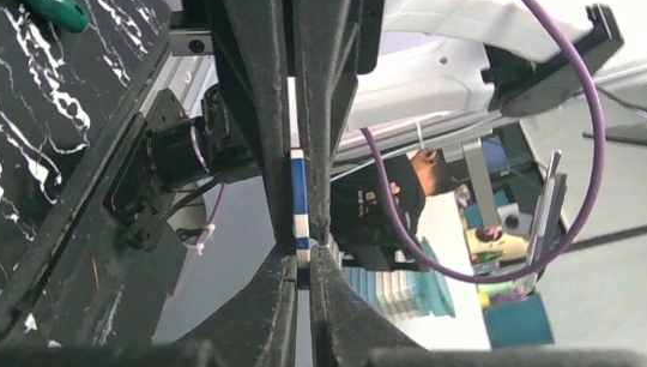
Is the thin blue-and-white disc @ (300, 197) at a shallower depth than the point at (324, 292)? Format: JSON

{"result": false}

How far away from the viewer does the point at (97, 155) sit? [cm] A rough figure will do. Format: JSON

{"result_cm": 45}

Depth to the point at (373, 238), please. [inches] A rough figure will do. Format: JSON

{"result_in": 61}

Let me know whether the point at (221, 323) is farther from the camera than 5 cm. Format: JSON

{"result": true}

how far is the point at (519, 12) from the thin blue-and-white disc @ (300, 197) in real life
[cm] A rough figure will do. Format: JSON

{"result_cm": 28}

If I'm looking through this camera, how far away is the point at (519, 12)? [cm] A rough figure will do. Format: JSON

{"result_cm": 35}

